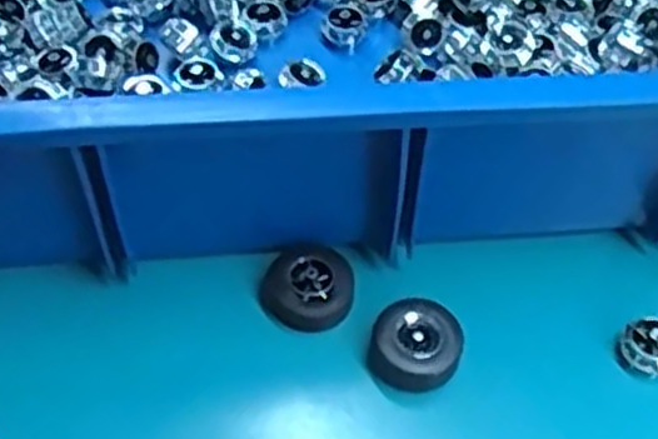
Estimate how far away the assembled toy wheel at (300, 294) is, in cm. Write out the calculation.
Opposite edges: (257, 290), (354, 290)
Real size ~ 4.3 cm
Apparent size = 354 - 257 = 97 px
Focal length ~ 950 px
Depth = focal length * real size / apparent size = 950 * 4.3 / 97 = 42.1 cm
